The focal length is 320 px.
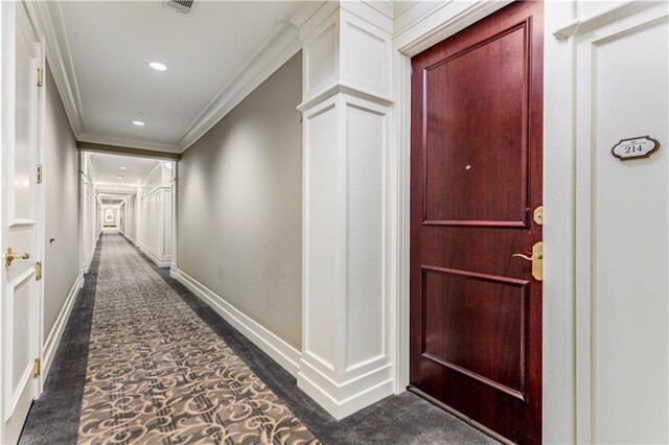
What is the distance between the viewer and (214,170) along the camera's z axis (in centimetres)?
424

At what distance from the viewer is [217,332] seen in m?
3.33

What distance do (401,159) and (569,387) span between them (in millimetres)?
1428

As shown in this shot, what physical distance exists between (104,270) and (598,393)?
28.0ft

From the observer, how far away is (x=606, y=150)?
1242 millimetres

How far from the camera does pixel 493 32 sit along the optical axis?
1646 millimetres

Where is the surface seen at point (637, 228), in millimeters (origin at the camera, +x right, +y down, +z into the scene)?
(1113, 21, 1178)

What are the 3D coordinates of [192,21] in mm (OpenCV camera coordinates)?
(-1000, -1421, 2262)

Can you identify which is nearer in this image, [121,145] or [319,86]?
[319,86]

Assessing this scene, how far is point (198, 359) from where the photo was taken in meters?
2.66

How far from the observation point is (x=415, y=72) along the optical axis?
206 centimetres

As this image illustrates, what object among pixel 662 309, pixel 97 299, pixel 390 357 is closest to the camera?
pixel 662 309

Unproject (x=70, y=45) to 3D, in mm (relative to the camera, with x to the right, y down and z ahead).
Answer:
(-2113, -1418, 2564)

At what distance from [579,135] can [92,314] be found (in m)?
4.96

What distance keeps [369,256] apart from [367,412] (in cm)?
93

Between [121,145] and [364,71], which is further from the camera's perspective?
[121,145]

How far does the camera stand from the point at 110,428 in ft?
5.82

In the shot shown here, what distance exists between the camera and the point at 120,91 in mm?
3504

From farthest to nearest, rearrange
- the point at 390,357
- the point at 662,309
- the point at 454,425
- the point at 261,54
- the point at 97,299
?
the point at 97,299
the point at 261,54
the point at 390,357
the point at 454,425
the point at 662,309

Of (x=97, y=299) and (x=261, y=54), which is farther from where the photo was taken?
(x=97, y=299)

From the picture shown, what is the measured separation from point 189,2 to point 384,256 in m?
2.06

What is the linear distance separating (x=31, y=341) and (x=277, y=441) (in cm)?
170

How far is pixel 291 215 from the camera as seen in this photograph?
2551mm
